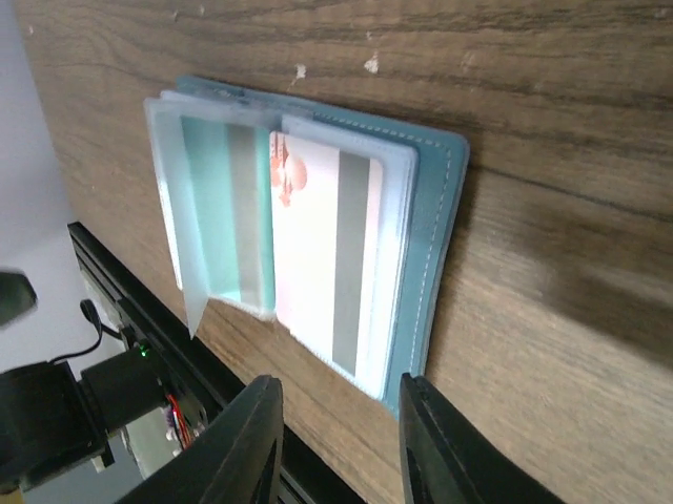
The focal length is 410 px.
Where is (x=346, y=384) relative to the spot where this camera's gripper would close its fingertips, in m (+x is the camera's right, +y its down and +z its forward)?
(0.004, 0.026, 0.090)

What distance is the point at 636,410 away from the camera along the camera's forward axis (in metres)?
0.10

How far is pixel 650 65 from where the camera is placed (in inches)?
3.00

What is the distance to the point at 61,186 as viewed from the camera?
1.813 ft

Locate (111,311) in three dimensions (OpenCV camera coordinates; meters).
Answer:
(-0.282, 0.075, 0.516)

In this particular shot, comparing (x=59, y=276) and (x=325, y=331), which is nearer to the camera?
(x=325, y=331)

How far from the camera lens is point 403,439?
0.09 metres

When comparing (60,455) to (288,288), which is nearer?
(288,288)

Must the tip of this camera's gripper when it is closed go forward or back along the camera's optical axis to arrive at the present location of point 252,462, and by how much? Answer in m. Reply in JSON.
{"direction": "back", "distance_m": 0.022}

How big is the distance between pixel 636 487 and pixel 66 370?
1.270 feet

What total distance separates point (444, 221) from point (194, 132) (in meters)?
0.11

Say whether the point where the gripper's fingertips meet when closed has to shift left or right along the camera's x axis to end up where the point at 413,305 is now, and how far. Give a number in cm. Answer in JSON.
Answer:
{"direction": "right", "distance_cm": 2.3}

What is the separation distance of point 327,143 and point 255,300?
9.0 centimetres

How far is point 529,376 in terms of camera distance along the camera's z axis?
0.12 metres

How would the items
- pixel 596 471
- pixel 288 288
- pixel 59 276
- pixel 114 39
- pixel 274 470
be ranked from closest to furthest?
1. pixel 274 470
2. pixel 596 471
3. pixel 288 288
4. pixel 114 39
5. pixel 59 276

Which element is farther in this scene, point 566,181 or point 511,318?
point 511,318

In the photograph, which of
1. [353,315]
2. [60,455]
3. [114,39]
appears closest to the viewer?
[353,315]

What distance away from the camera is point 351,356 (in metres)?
0.16

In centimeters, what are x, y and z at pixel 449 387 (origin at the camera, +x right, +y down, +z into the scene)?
(3.9, 4.6, 13.9)

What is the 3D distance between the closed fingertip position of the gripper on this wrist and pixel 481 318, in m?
0.05

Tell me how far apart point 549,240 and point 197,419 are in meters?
0.33

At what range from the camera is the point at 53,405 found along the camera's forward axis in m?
0.31

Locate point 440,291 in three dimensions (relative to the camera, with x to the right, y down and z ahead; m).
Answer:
(0.033, 0.012, 0.129)

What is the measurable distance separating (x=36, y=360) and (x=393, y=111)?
0.72 metres

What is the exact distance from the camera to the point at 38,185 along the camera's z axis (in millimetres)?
533

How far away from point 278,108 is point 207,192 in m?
0.05

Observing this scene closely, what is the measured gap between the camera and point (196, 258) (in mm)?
188
